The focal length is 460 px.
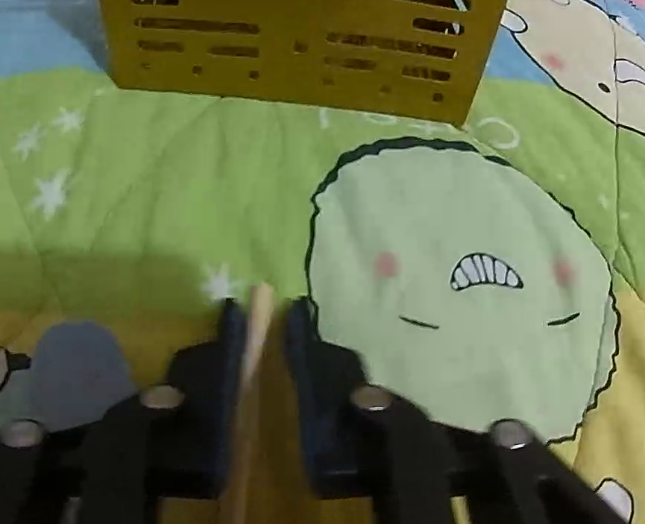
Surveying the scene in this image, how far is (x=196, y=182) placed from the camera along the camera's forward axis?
14.7 cm

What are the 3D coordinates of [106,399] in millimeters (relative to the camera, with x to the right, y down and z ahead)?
(-49, 34, 97)

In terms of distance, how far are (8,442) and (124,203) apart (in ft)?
0.312

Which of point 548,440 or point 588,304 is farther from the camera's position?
point 588,304

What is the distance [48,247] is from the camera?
0.423 feet

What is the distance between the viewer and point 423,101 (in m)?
0.174

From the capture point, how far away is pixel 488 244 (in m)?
0.148

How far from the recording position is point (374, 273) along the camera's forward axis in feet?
0.450

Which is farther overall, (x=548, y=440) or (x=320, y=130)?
(x=320, y=130)

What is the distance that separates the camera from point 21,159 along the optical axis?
5.65 inches

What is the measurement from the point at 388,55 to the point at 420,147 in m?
0.036

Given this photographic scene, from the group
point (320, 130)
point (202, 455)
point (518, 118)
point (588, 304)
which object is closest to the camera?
point (202, 455)

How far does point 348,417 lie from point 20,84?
19.2 cm

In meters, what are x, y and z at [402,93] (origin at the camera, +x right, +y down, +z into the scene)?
(0.033, -0.065, 0.171)

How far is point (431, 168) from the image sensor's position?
0.162 meters

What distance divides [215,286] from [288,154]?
2.19 inches

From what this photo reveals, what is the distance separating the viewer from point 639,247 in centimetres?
15.5
